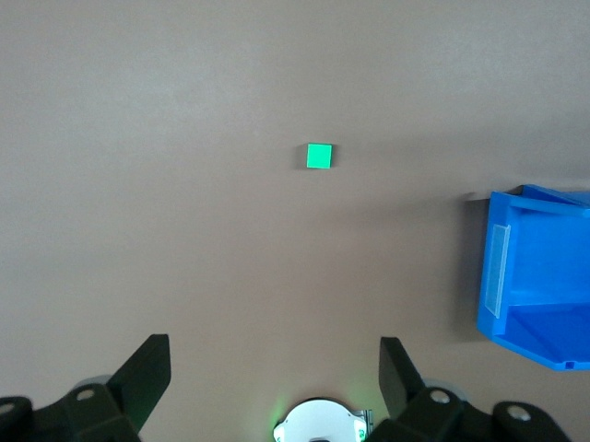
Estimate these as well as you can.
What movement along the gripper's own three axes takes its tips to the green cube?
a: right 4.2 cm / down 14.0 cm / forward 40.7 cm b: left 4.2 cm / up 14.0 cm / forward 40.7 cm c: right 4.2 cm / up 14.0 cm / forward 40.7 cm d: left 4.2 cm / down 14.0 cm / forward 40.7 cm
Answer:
c
